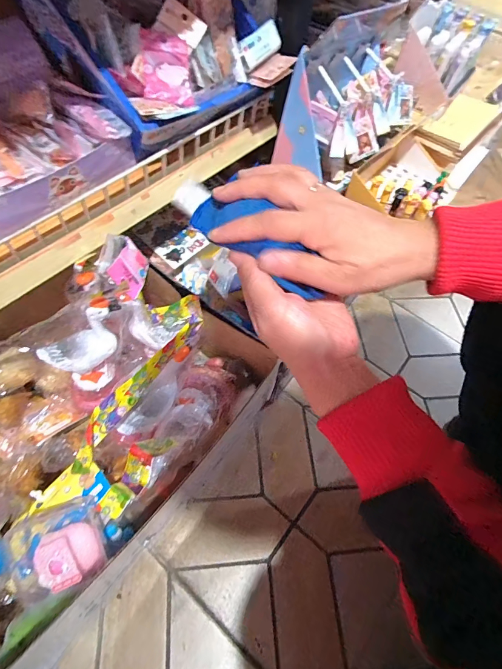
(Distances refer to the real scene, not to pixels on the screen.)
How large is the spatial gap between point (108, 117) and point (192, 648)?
2.074 ft

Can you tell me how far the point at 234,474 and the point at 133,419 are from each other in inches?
7.78

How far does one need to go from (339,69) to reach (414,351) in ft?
1.55

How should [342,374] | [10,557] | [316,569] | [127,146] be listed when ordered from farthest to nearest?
[316,569]
[127,146]
[10,557]
[342,374]

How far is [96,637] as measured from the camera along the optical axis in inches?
16.73

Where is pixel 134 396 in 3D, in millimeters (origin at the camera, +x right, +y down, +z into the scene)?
(-116, 62, 354)

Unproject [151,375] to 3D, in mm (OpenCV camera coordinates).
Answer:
(-101, 41, 359)

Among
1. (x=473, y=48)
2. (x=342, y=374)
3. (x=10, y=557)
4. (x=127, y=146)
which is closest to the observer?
(x=342, y=374)

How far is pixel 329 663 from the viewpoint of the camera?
1.408ft

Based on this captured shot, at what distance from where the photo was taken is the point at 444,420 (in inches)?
22.72

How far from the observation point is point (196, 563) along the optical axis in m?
0.46

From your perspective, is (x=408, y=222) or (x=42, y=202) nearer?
(x=408, y=222)

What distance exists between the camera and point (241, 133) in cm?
53.1

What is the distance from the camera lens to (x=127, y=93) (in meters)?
0.41

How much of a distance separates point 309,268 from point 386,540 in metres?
0.21

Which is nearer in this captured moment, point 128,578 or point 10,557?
point 10,557

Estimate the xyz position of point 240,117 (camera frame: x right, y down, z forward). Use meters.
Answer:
(-0.015, -0.317, 0.519)

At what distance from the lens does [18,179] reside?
37.7 cm

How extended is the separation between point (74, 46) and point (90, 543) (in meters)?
0.54

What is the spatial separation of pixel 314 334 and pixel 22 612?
1.318 ft

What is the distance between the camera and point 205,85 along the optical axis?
0.46m

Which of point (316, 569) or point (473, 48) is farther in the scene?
point (473, 48)

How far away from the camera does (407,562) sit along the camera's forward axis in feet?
0.85
